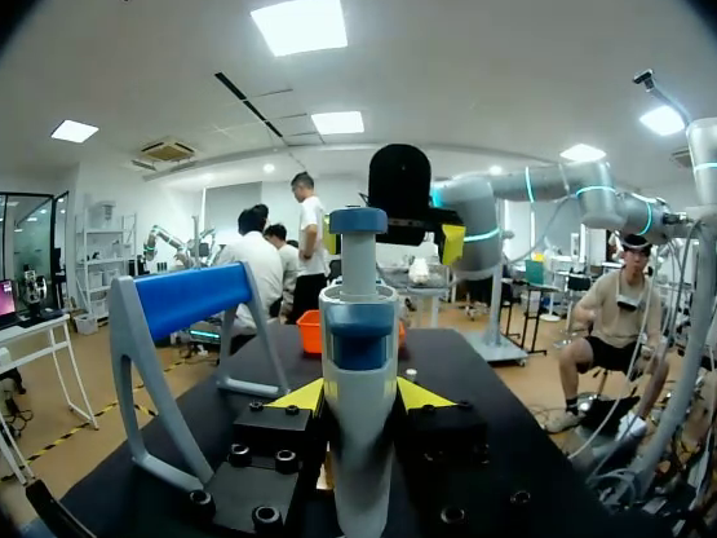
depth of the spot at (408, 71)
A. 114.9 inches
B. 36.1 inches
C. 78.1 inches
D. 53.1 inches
C
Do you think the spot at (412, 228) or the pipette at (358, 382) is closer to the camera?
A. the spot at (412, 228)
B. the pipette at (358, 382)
B
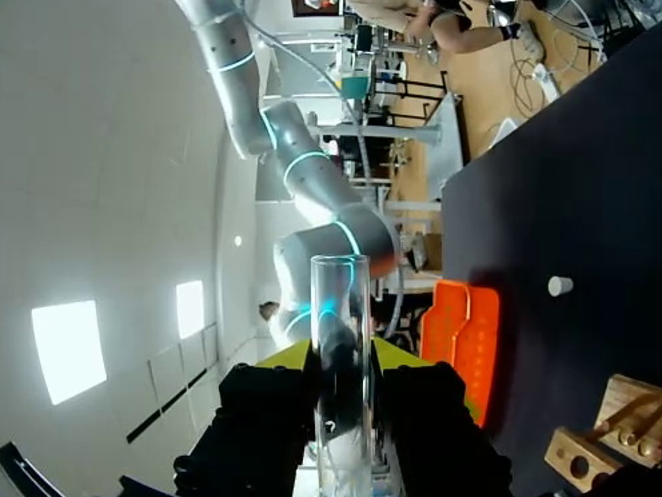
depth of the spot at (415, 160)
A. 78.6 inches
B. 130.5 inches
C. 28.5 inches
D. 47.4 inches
B
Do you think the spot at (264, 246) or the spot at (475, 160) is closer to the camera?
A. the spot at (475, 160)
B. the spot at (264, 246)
A
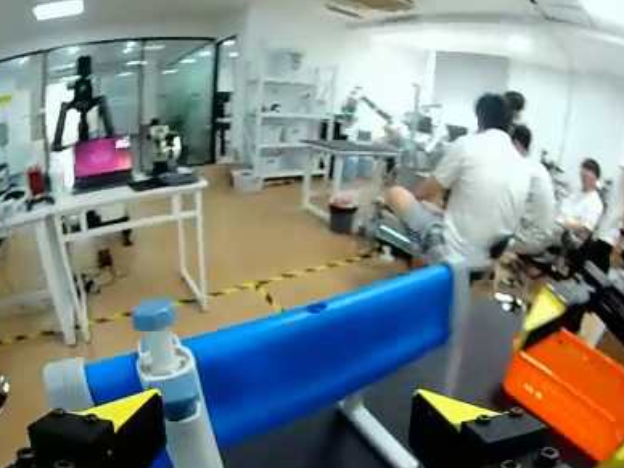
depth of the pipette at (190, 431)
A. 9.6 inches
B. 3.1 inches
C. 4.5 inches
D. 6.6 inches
C
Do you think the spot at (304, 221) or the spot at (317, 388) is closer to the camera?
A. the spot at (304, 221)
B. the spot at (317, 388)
B
